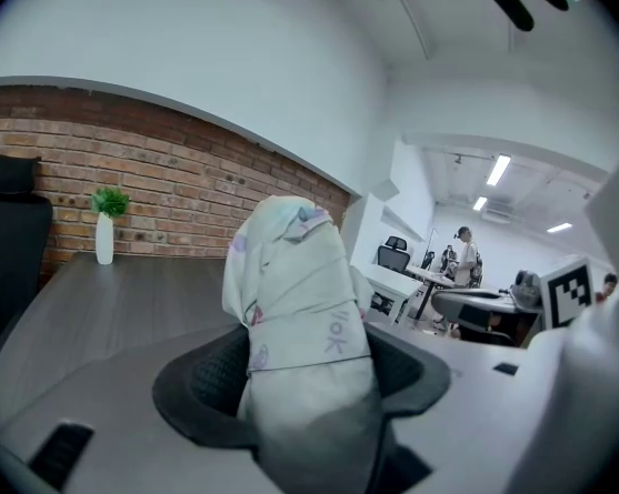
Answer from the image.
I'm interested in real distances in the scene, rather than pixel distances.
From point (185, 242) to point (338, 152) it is 117 cm.
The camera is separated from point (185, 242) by 74 cm.
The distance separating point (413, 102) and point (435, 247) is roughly 436 cm.
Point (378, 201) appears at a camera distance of 170 cm.
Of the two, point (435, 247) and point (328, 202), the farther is point (435, 247).
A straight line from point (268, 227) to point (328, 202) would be 139 cm long.
